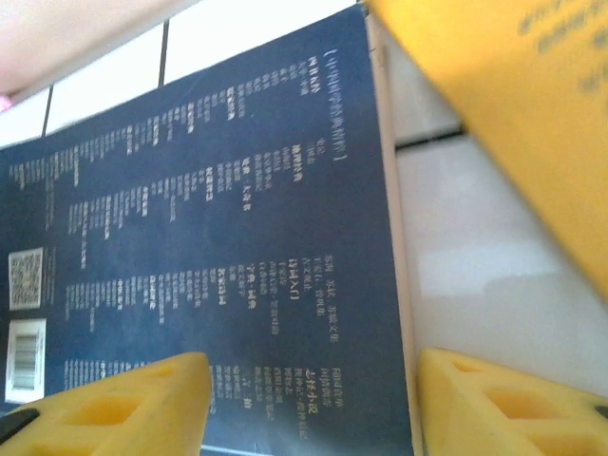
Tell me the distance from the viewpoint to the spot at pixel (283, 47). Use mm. 117 millimeters
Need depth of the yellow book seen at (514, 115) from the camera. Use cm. 8.6 centimeters
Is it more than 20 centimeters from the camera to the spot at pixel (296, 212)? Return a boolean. False
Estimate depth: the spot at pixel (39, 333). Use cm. 15.4 centimeters
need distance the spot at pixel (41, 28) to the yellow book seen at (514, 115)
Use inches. 11.1 inches
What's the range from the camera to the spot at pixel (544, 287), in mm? 87 millimeters
